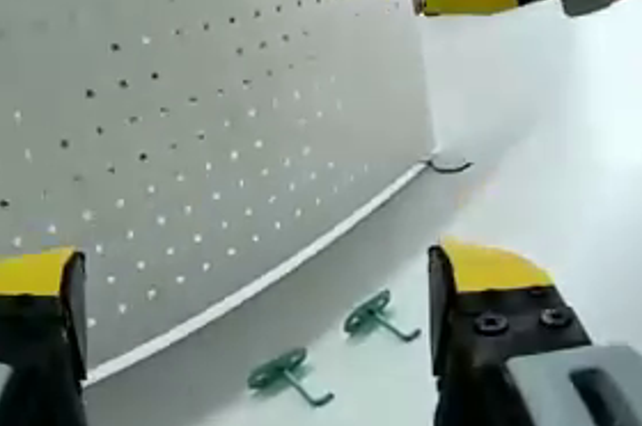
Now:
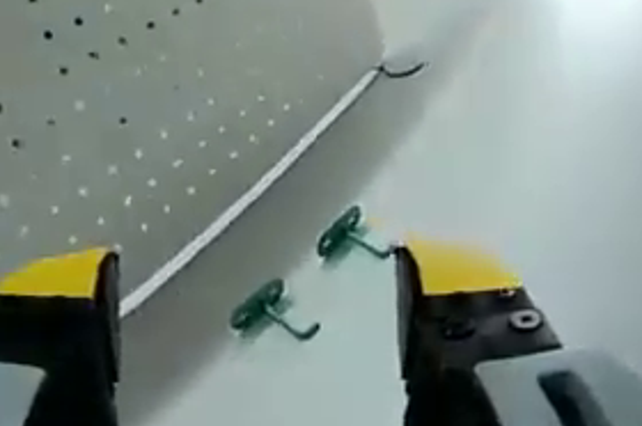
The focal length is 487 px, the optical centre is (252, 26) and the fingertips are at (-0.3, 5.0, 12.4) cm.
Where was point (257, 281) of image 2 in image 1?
[279, 347]
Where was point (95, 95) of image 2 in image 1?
[157, 146]
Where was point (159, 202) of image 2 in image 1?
[199, 259]
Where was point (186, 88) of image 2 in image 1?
[244, 155]
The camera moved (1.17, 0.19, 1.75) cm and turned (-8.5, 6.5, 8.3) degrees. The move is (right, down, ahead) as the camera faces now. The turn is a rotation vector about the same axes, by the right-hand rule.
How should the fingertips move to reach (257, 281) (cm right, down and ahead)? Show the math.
Match in image 1: (279, 347)
Lens distortion: too large to triangulate
Depth ≈ 30.3 cm
Right of the camera ≈ 0.3 cm
Down from the camera ≈ 17.6 cm
Offset = (right, down, depth) - fingertips = (0.3, 17.6, 30.3) - (-0.3, 5.0, 12.4) = (0.6, 12.6, 17.9) cm
Would closing now pinch that exact spot? no
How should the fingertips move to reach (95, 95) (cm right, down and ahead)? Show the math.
Match in image 1: (157, 146)
Lens distortion: too large to triangulate
Depth ≈ 31.2 cm
Right of the camera ≈ -10.6 cm
Down from the camera ≈ 4.6 cm
Offset = (right, down, depth) - fingertips = (-10.6, 4.6, 31.2) - (-0.3, 5.0, 12.4) = (-10.3, -0.4, 18.8) cm
Would closing now pinch that exact spot? no
